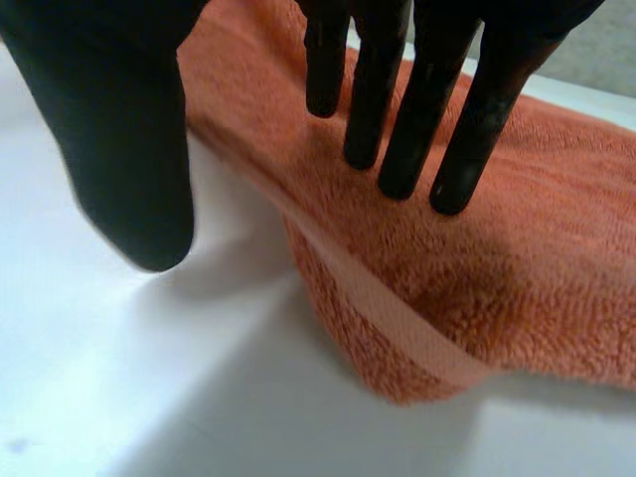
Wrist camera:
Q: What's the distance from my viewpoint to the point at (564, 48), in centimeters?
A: The camera is 57.7 centimeters from the point at (564, 48).
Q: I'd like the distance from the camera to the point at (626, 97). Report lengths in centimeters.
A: The camera is 56.1 centimeters from the point at (626, 97).
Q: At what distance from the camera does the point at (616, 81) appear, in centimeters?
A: Roughly 56.5 centimeters.
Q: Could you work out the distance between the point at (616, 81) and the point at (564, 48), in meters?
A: I get 0.088 meters.
